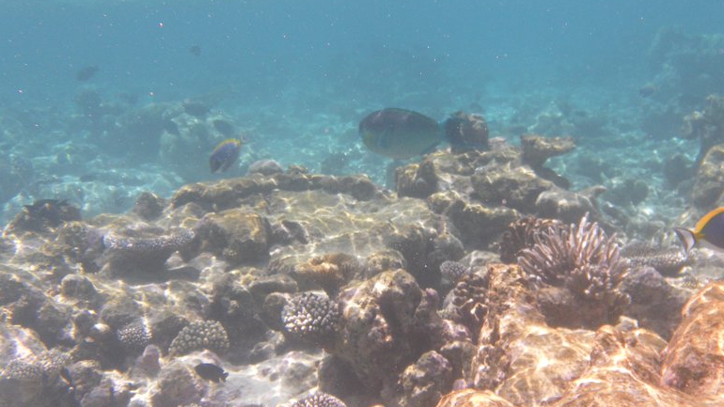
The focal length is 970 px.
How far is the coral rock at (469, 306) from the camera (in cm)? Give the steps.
Edges: (475, 272), (472, 333)
Physical size ~ 11.4 cm
Size in pixels = sqrt((475 - 472)**2 + (333 - 272)**2) = 61 px
Depth = focal length * physical size / size in pixels = 970 * 11.4 / 61 = 181.3 cm
